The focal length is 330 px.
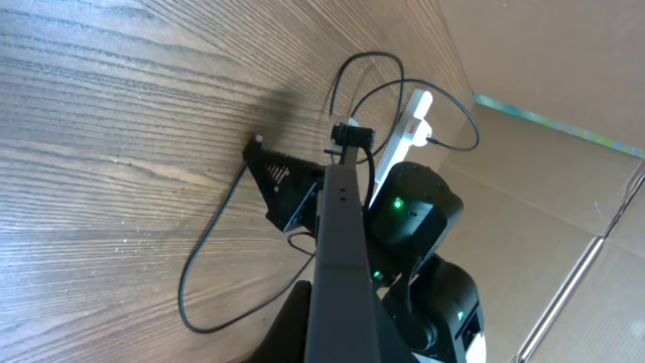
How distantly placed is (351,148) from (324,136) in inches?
6.57

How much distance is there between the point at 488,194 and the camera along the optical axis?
0.970m

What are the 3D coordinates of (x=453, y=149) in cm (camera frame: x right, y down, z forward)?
(41.1, -10.3, 103.8)

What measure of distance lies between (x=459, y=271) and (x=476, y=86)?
2.371ft

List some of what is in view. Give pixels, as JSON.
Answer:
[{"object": "cable", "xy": [187, 266]}, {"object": "phone", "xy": [338, 243]}]

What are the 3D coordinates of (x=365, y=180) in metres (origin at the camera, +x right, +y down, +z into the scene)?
(0.085, -0.002, 0.669)

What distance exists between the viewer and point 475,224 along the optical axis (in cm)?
97.9

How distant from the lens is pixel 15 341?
0.934 ft

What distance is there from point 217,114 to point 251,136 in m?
0.057

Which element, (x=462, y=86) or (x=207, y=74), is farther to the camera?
(x=462, y=86)

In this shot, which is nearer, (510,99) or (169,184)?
(169,184)

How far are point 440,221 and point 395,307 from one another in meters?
0.089

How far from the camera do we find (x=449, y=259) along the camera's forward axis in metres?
1.006

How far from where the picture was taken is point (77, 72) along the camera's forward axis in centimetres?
23.0

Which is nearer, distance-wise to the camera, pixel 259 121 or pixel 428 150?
pixel 259 121

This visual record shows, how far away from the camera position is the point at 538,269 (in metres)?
0.881

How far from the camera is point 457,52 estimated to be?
0.729 metres

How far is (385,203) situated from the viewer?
29.3 cm
